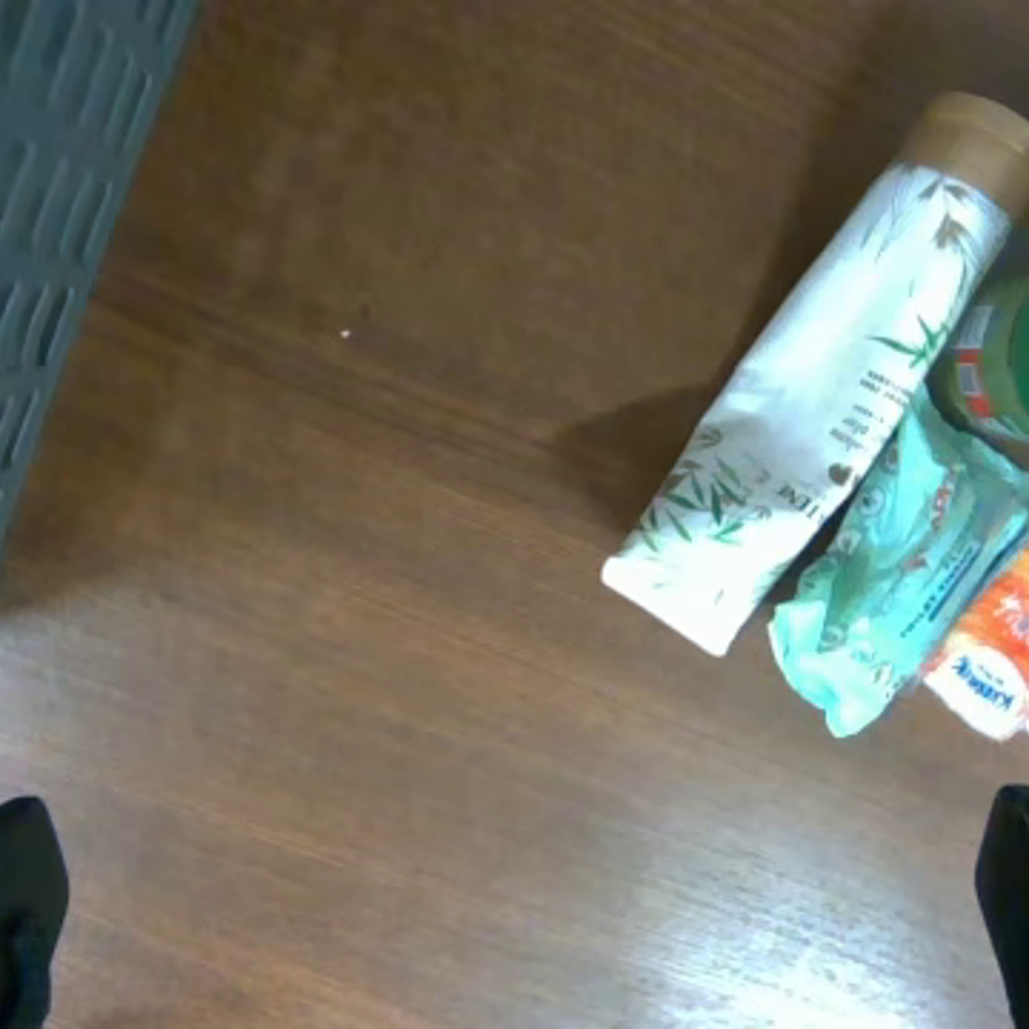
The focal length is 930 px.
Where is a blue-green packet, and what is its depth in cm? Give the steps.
Pixel: (947, 501)
Edges: (796, 690), (985, 446)
Apparent size = √((985 - 796)² + (690 - 446)²) = 309 px
Real size ≈ 11.7 cm
Distance from the camera = focal length × real size / apparent size = 930 × 11.7 / 309 = 35.2 cm
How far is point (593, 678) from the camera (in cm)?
37.8
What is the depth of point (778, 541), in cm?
32.8
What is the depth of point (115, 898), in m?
0.385
